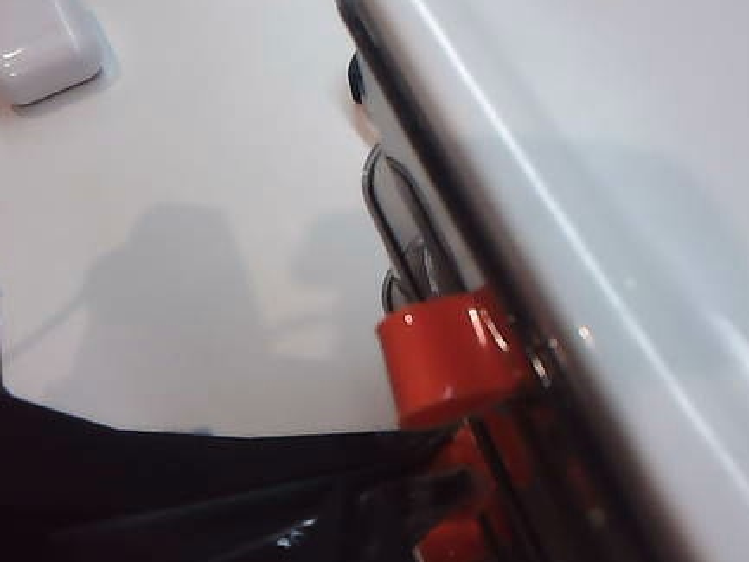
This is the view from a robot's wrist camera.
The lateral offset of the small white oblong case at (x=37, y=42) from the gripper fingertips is 15 cm to the left.
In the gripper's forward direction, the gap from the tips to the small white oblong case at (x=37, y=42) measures 23 cm.
